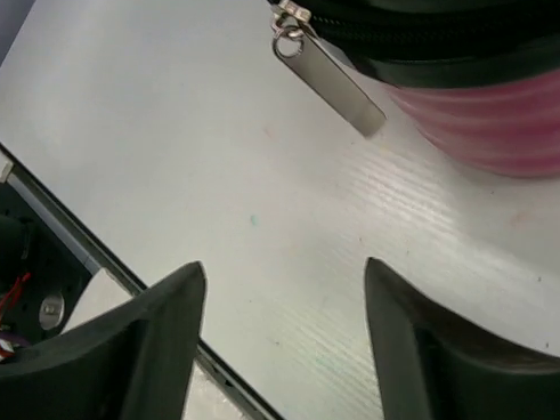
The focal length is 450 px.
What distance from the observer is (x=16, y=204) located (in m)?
0.418

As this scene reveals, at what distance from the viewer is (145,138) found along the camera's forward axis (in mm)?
349

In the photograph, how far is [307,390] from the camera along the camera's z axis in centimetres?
21.7

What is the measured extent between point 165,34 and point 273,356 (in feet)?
0.903

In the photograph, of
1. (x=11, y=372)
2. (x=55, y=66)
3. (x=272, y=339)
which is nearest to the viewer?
(x=11, y=372)

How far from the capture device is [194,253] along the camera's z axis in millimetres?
286

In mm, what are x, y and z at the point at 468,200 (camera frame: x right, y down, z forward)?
(85, -4, 199)

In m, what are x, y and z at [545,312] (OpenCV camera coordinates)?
(0.104, 0.040, 0.170)

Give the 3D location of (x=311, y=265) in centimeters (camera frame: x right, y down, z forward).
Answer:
(1.7, 2.9, 23.6)

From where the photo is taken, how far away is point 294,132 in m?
0.268

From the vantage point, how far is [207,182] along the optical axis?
29.7cm

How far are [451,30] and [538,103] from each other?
43 mm

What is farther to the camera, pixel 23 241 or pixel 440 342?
pixel 23 241

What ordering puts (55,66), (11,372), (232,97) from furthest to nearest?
(55,66) > (232,97) > (11,372)

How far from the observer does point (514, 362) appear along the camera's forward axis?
0.066 metres

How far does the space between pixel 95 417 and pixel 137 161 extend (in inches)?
11.57

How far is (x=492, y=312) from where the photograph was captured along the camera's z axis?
0.181m

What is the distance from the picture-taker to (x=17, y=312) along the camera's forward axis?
0.369m

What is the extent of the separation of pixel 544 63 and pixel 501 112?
0.034 metres

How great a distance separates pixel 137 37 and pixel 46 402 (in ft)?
1.290

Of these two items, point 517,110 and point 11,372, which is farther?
point 517,110

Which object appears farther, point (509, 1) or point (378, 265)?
point (378, 265)
